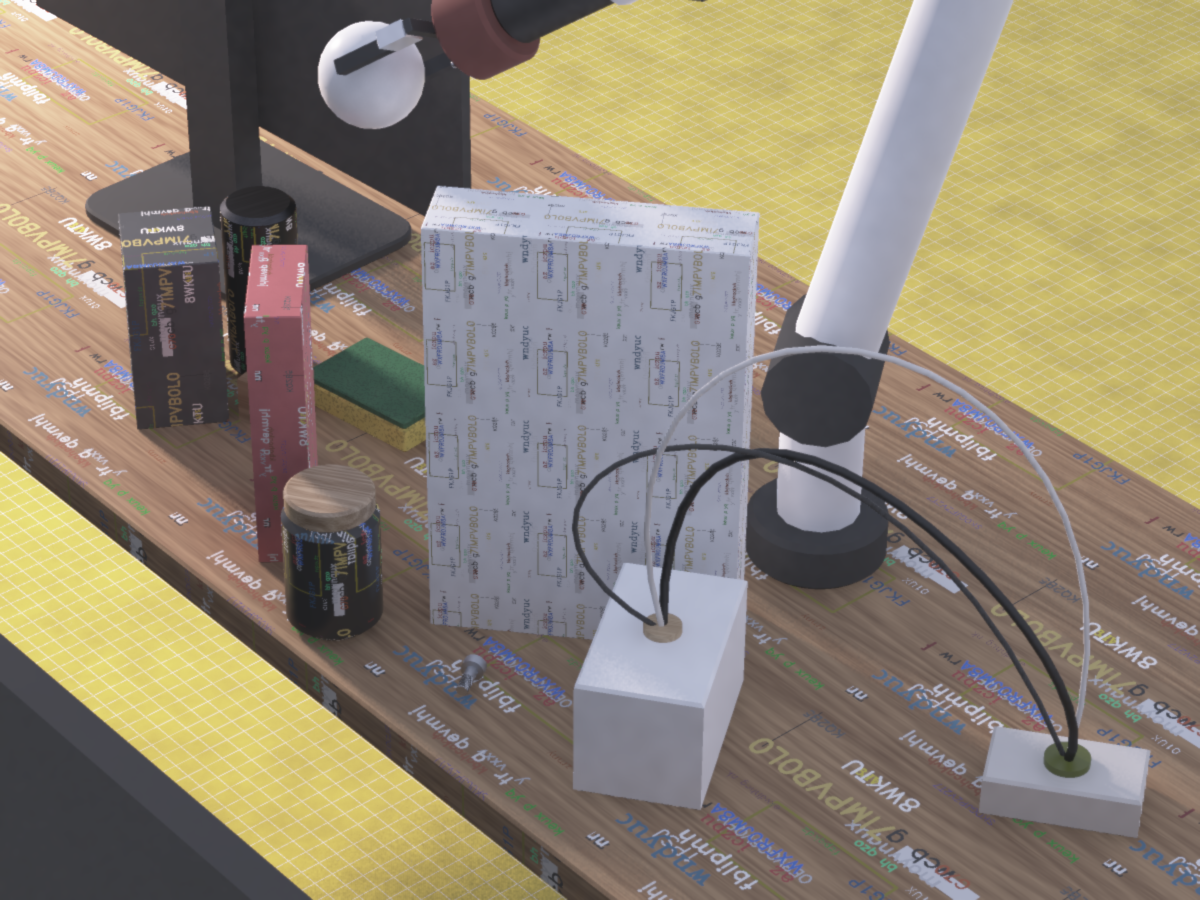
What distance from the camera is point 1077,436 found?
3.580m

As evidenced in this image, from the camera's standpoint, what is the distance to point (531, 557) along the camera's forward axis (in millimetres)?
2083

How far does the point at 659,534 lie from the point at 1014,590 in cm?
25.9

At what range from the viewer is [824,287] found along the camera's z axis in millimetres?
2059

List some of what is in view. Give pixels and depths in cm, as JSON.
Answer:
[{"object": "box", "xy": [278, 382], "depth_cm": 210.0}]

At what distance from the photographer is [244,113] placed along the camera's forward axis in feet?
8.046

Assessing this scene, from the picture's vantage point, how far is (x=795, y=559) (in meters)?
2.146

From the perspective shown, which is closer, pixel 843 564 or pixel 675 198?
pixel 843 564

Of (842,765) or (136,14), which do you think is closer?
(842,765)

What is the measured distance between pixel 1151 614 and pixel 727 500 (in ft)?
1.010

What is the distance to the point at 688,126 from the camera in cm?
415.2

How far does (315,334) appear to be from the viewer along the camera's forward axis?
7.920ft

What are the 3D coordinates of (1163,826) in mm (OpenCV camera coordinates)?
(336, 225, 1968)

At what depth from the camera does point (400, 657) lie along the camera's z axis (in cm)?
209.6

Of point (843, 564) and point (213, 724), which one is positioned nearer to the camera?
point (843, 564)

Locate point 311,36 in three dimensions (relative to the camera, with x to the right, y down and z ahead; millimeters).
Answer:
(-208, -298, 2377)

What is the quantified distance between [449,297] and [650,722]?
11.11 inches

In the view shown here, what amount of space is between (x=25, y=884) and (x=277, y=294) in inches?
23.52
